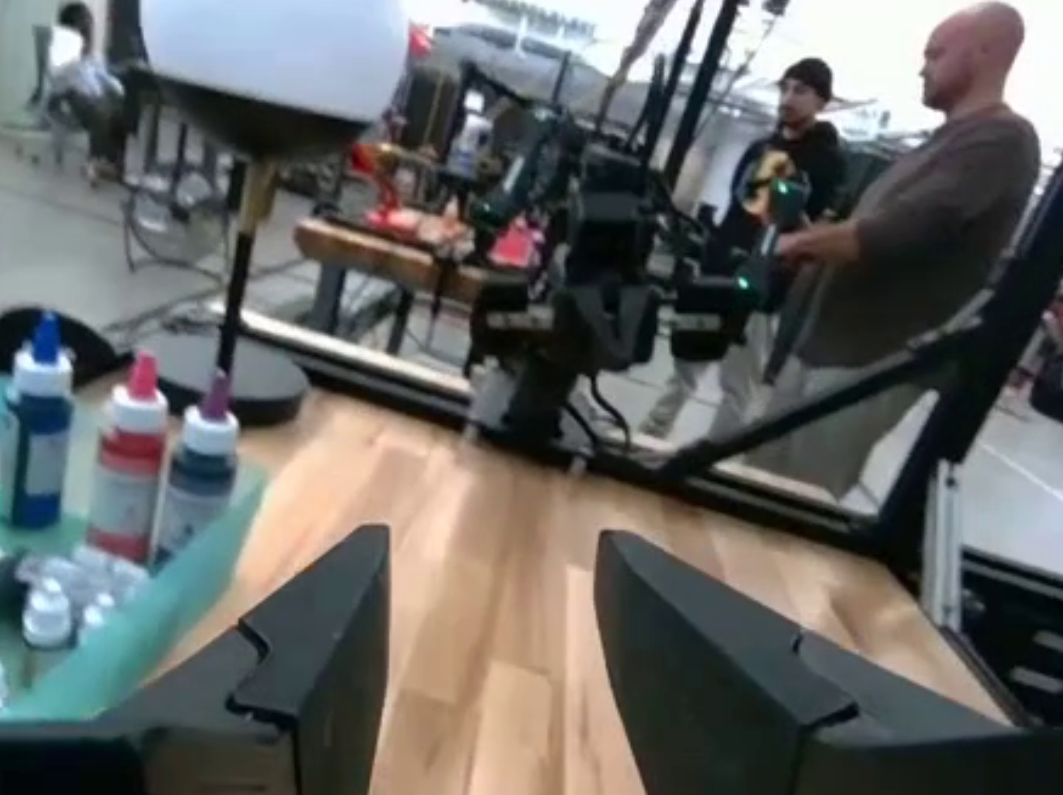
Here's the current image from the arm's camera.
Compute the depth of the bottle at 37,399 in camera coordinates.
~16.6 inches

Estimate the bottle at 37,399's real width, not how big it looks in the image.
~1.3 inches

